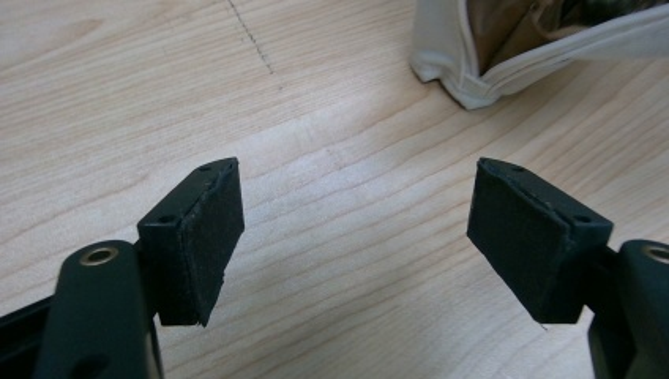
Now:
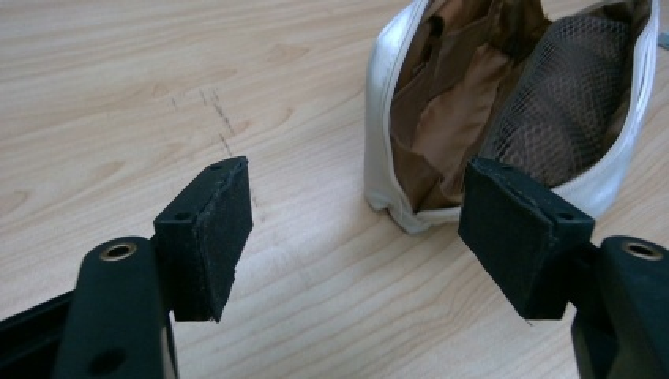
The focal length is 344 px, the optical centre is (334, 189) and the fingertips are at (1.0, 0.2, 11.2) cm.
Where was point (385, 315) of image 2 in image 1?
[439, 202]
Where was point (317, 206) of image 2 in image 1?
[350, 75]
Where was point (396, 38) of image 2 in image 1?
out of view
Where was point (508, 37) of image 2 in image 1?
out of view
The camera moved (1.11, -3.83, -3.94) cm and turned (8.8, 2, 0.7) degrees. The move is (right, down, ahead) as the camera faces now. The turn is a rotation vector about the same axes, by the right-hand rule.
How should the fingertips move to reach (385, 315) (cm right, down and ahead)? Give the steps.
Same point in image 1: (439, 202)
Lens distortion: small
With the camera's turn undone = (439, 202) rotated by (-8.8, -2, -0.7) degrees = (428, 254)
Shift in y = 254 − 315 = -61 px
Pixels from centre = 254 − 189 = 65 px
Depth = (focal length × move down − pixels from centre × move ahead) ÷ shift = (344 × (-3.83) − 65 × (-3.94)) ÷ (-61) = (-1317.52 − (-256.1)) ÷ (-61) = -1061.42 ÷ (-61) = 17.4 cm
Right of the camera = (x − centre x) × depth ÷ focal length = (385 − 334) × 17.4 ÷ 344 = 2.6 cm
Down from the camera = (y − centre y) × depth ÷ focal length = (315 − 189) × 17.4 ÷ 344 = 6.4 cm
Offset = (right, down, depth) − fingertips = (2.6, 6.4, 17.4) − (1.0, 0.2, 11.2) = (1.6, 6.2, 6.2) cm
Is that point where the fingertips would close? no
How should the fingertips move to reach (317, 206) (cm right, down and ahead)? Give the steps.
Same point in image 1: (350, 75)
Lens distortion: small
With the camera's turn undone = (350, 75) rotated by (-8.8, -2, -0.7) degrees = (337, 131)
Shift in y = 131 − 206 = -75 px
Pixels from centre = 131 − 189 = -58 px
Depth = (focal length × move down − pixels from centre × move ahead) ÷ shift = (344 × (-3.83) − (-58) × (-3.94)) ÷ (-75) = (-1317.52 − 228.52) ÷ (-75) = -1546.04 ÷ (-75) = 20.6 cm
Right of the camera = (x − centre x) × depth ÷ focal length = (317 − 334) × 20.6 ÷ 344 = -1.0 cm
Down from the camera = (y − centre y) × depth ÷ focal length = (206 − 189) × 20.6 ÷ 344 = 1.0 cm
Offset = (right, down, depth) − fingertips = (-1.0, 1.0, 20.6) − (1.0, 0.2, 11.2) = (-2.0, 0.8, 9.4) cm
Is that point where the fingertips would close? no
